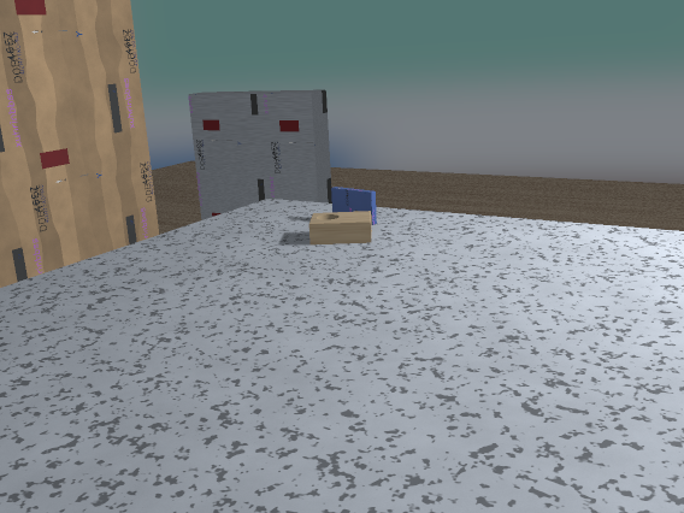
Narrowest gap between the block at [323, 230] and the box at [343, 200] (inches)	1
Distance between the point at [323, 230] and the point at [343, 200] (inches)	5
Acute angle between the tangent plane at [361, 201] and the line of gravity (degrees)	0
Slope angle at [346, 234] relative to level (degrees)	90
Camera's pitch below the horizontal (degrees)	16
